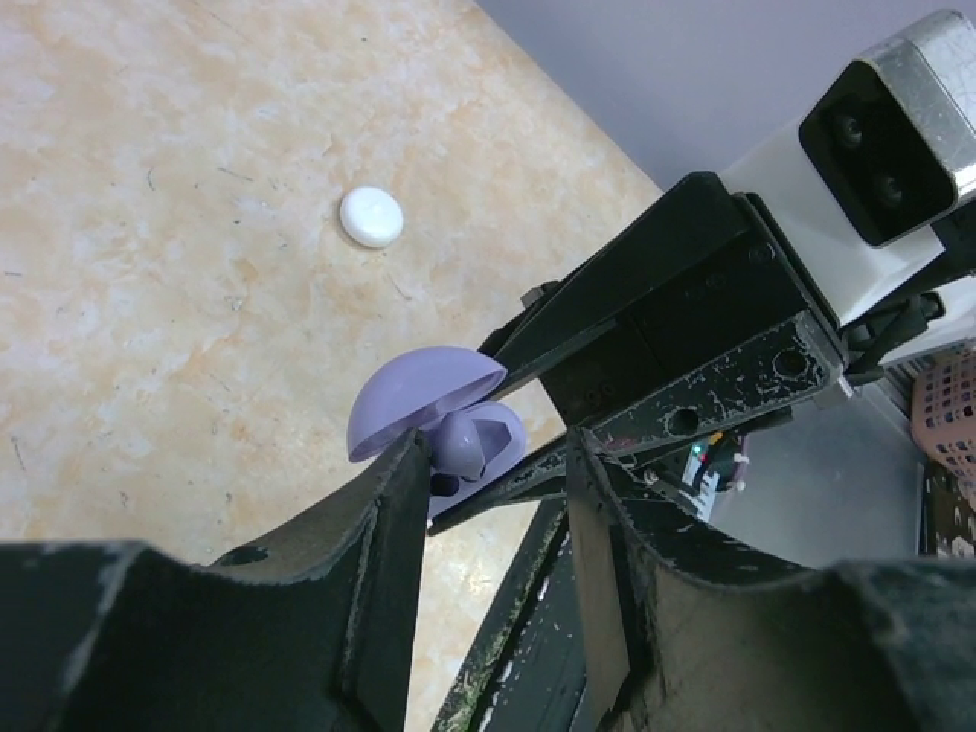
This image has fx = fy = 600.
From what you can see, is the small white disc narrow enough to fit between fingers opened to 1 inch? no
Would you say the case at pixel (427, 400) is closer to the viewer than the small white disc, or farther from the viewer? closer
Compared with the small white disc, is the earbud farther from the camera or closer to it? closer
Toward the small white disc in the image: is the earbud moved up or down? up
